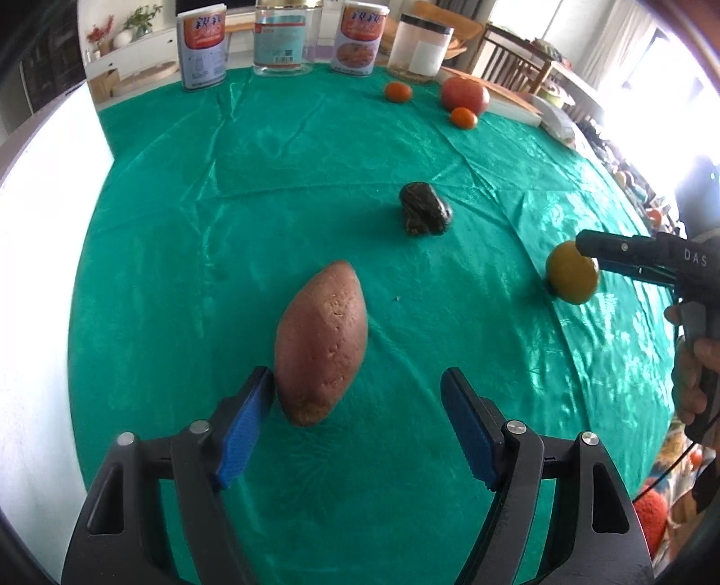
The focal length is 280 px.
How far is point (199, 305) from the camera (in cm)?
13.5
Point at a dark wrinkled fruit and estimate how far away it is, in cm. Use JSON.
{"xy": [428, 214], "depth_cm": 16.2}
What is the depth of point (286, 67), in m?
0.26
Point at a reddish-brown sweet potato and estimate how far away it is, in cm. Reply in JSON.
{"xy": [321, 342], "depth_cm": 10.6}
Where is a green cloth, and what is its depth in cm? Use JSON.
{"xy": [246, 183], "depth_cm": 17.7}
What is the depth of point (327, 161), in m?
0.20
